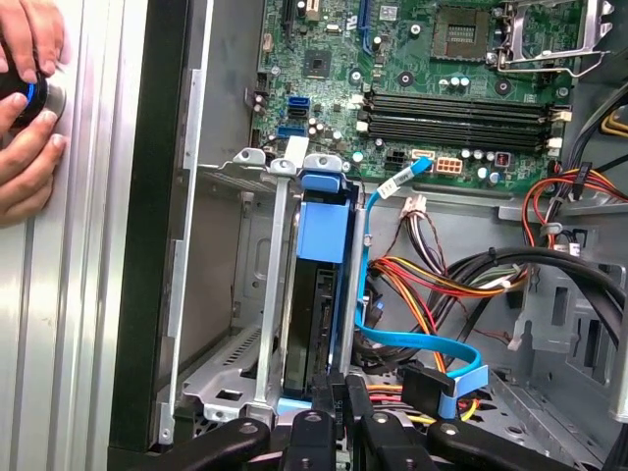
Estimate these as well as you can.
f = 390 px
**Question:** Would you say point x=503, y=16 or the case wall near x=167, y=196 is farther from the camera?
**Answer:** I think point x=503, y=16.

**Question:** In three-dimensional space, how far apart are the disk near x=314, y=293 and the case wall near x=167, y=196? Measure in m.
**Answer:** It's about 0.078 m.

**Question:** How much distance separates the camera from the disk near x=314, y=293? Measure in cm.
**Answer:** That's 18.1 cm.

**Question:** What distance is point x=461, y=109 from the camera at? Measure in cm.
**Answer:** I'd estimate 29.4 cm.

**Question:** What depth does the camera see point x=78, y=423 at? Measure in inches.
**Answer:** Roughly 14.4 in.

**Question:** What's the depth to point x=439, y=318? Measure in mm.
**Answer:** Looks like 263 mm.

